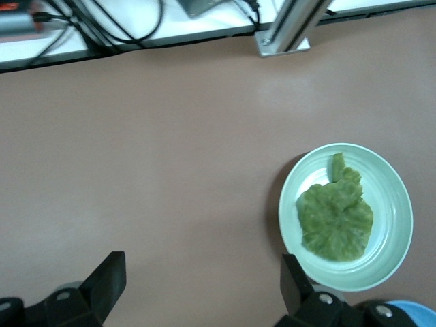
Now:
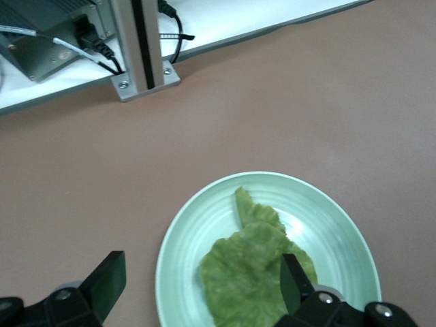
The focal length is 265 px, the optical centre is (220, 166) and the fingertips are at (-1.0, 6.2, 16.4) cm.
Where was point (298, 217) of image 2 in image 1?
[370, 182]
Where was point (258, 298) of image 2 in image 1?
[333, 226]
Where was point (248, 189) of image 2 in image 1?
[343, 154]
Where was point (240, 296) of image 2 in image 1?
[323, 222]
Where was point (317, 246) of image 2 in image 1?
[378, 205]
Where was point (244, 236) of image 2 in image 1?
[336, 187]
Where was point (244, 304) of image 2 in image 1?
[324, 227]
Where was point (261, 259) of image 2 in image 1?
[343, 204]
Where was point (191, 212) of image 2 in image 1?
[302, 163]
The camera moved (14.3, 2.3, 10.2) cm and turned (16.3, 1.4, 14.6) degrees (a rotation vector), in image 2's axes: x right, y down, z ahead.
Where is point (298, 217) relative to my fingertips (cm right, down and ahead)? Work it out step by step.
Same point in image 1: (370, 182)
Lens distortion: small
Without the rotation = (370, 182) rotated by (-16.3, -1.4, -14.6) degrees = (376, 220)
Parallax in x = 376 - 298 = 78 px
Pixels from centre = 376 - 220 = 156 px
Depth = (focal length * move right - pixels from centre * move ahead) / parallax = (265 * 14.3 - 156 * 10.2) / 78 = (3789.5 - 1591.2) / 78 = 2198.3 / 78 = 28.2 cm
Right of the camera = (x - centre x) * depth / focal length = (298 - 220) * 28.2 / 265 = 8.3 cm
Down from the camera = (y - centre y) * depth / focal length = (217 - 166) * 28.2 / 265 = 5.4 cm
From the fingertips = (right, down, depth) - fingertips = (8.3, 5.4, 28.2) - (-1.0, 6.2, 16.4) = (9.3, -0.8, 11.8) cm
Between the fingers? no
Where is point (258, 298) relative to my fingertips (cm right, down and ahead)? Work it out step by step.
Same point in image 1: (333, 226)
Lens distortion: small
Without the rotation = (333, 226) rotated by (-16.3, -1.4, -14.6) degrees = (358, 277)
Parallax in x = 358 - 258 = 100 px
Pixels from centre = 358 - 220 = 138 px
Depth = (focal length * move right - pixels from centre * move ahead) / parallax = (265 * 14.3 - 138 * 10.2) / 100 = (3789.5 - 1407.6) / 100 = 2381.9 / 100 = 23.8 cm
Right of the camera: about 3.5 cm
Down from the camera: about 12.0 cm
From the fingertips = (right, down, depth) - fingertips = (3.5, 12.0, 23.8) - (-1.0, 6.2, 16.4) = (4.5, 5.8, 7.4) cm
Between the fingers? no
